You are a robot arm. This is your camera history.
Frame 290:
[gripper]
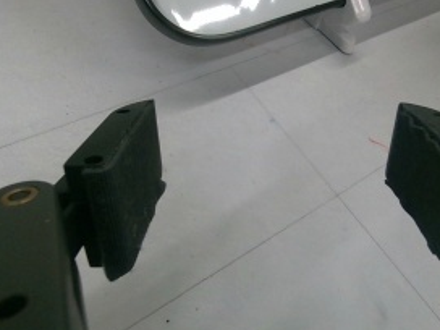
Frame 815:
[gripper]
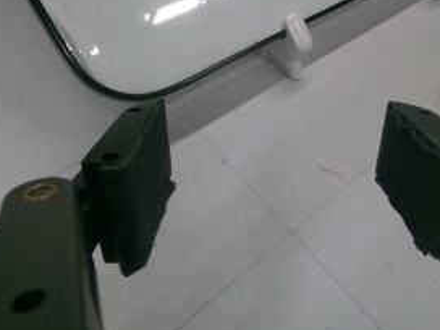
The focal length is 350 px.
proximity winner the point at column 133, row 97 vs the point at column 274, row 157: The point at column 133, row 97.
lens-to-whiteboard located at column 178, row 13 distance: 6.6 inches.
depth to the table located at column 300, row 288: 5.9 inches.
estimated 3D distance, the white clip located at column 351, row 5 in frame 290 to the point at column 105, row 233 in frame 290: 6.9 inches.
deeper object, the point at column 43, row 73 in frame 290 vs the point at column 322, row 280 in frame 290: The point at column 43, row 73 in frame 290.
